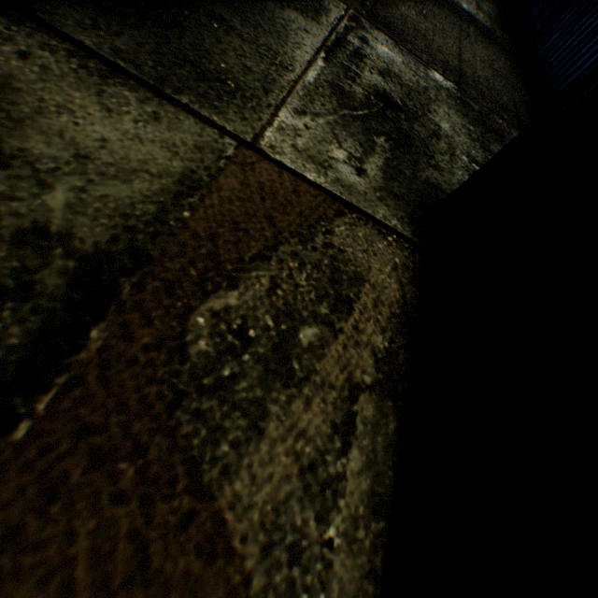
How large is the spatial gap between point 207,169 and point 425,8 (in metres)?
7.50

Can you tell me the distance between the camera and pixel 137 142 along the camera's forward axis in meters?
2.07

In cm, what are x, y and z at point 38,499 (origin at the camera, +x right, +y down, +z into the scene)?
(-102, 79, 118)

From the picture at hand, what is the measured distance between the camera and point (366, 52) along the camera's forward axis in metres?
4.22

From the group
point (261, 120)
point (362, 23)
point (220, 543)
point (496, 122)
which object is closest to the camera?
point (220, 543)

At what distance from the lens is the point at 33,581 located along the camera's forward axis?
109cm

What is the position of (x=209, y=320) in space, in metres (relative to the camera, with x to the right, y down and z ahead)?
(-0.52, 0.13, 1.74)

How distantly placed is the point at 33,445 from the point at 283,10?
16.5ft

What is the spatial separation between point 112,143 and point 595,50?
8.33 metres

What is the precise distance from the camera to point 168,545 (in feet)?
4.16

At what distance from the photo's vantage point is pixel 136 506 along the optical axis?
4.20 feet

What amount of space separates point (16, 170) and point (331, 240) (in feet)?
6.54

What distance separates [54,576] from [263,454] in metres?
0.88

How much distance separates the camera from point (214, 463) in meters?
1.45

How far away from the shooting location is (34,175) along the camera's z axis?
170cm

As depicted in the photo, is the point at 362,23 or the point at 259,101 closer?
the point at 259,101

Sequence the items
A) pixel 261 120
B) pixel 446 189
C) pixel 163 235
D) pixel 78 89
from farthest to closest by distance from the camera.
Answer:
pixel 446 189, pixel 261 120, pixel 78 89, pixel 163 235

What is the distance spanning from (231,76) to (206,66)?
0.22m

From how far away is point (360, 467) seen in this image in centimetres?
172

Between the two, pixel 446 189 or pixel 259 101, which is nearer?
pixel 259 101

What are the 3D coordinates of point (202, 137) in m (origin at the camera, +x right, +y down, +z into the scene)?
(-0.75, -1.25, 2.32)

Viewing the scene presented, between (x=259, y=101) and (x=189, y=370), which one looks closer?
(x=189, y=370)

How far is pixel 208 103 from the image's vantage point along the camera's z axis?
8.27 ft
